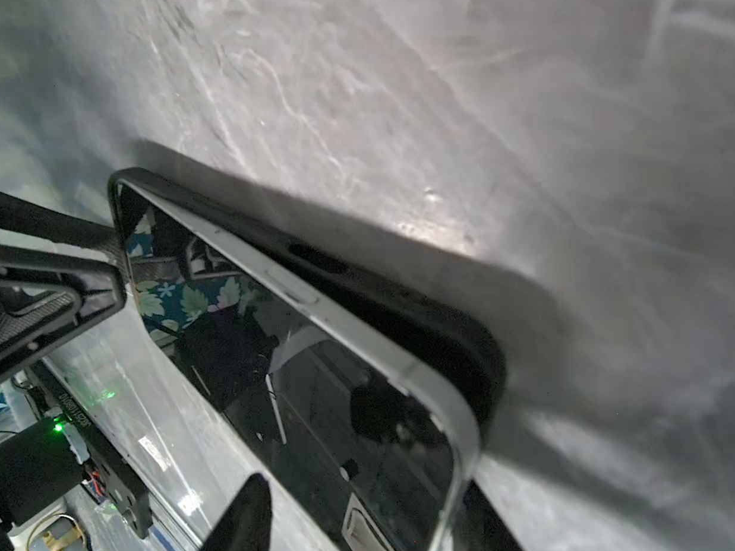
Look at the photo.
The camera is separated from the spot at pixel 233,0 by 9.6 cm.
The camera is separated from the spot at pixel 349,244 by 10.5 cm.
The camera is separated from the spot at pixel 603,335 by 7.8 cm.
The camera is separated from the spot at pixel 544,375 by 8.8 cm.
